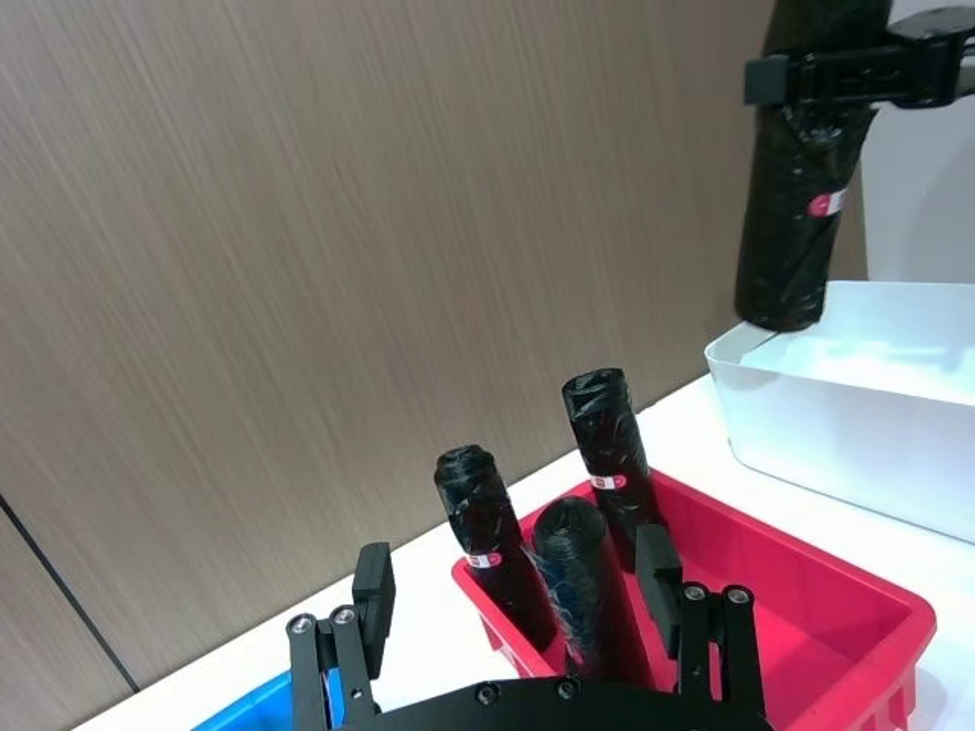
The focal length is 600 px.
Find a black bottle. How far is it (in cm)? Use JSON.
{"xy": [473, 491], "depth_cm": 38.7}
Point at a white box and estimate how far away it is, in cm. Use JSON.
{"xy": [850, 407], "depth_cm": 42.3}
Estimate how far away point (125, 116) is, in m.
0.442
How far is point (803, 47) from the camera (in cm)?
24.8
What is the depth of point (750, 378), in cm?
49.1
